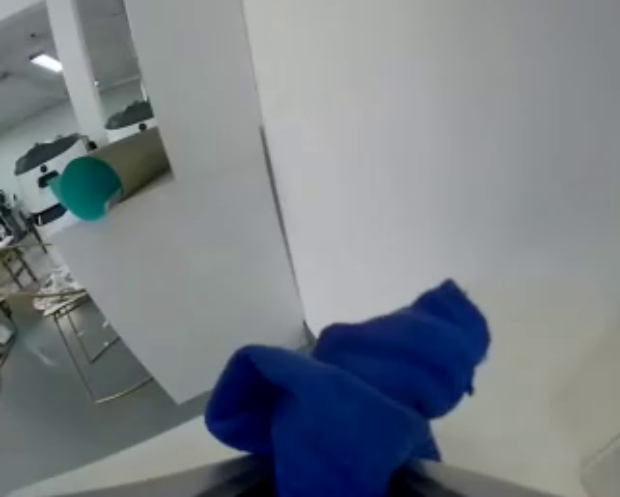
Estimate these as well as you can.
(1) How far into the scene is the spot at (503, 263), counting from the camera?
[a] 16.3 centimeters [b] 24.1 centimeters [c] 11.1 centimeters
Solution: b
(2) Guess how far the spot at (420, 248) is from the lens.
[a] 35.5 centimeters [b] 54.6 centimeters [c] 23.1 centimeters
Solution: a
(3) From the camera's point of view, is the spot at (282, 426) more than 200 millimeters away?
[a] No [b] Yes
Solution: a
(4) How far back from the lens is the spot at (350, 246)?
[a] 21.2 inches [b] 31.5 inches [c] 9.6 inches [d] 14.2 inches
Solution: a
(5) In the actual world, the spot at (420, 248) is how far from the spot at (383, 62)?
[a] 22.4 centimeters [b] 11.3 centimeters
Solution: a
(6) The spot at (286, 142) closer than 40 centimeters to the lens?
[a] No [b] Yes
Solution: a
